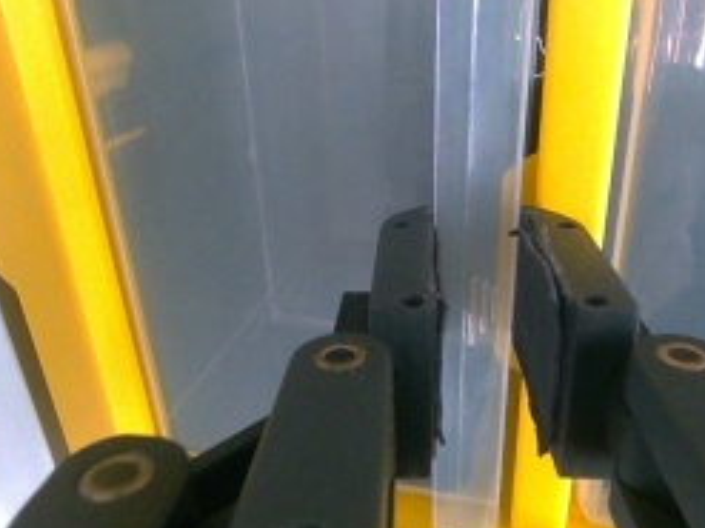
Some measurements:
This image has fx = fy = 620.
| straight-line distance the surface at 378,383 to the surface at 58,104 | 0.08 meters |
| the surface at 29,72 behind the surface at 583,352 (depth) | 0.04 meters |
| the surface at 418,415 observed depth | 0.08 meters |
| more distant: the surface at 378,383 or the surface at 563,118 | the surface at 563,118 |
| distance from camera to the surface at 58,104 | 0.12 meters |
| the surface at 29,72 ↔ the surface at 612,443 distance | 0.11 meters |
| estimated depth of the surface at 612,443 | 0.08 meters |
